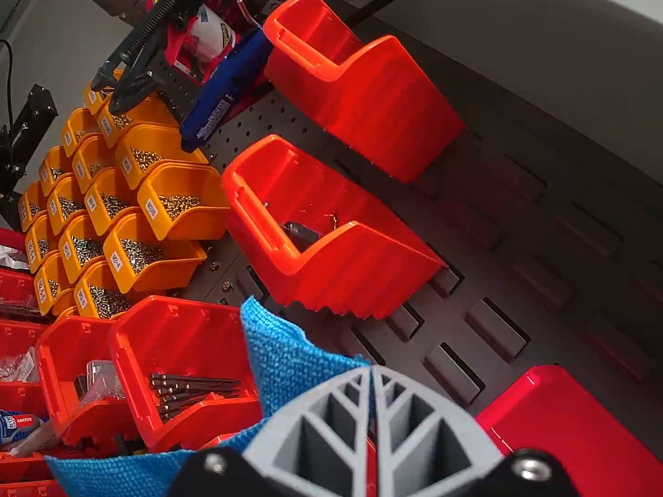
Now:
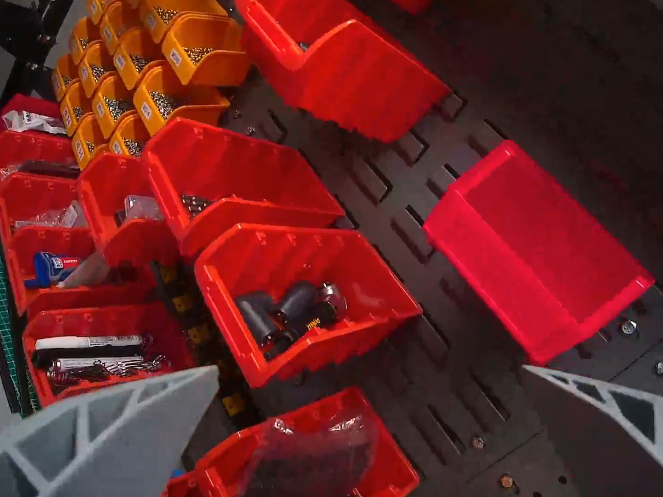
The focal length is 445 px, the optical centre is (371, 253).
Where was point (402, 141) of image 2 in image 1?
[395, 316]
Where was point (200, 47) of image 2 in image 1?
[178, 197]
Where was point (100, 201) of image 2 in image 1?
[60, 370]
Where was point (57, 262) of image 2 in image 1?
[10, 421]
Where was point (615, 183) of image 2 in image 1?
[628, 373]
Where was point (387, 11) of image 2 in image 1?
[376, 175]
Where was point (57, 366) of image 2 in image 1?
out of view
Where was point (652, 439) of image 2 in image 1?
out of view
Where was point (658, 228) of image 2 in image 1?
out of view
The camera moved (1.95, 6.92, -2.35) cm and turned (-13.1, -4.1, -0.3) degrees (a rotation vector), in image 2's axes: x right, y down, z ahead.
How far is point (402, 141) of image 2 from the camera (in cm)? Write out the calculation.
Same point in image 1: (395, 316)
Lens distortion: small
Without the rotation = (395, 316) rotated by (13.1, 4.1, 0.3) degrees = (427, 214)
Disparity in y = 214 − 141 = 73 px
Pixels from centre = 214 − 253 = -39 px
Depth = (focal length × move down − pixels from centre × move ahead) / disparity = (445 × 6.92 − (-39) × (-2.35)) / 73 = (3079.4 − 91.65) / 73 = 2987.75 / 73 = 40.9 cm
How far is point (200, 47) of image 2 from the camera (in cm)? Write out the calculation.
Same point in image 1: (178, 197)
Lens distortion: too large to triangulate
Depth by eye ≈ 53.2 cm
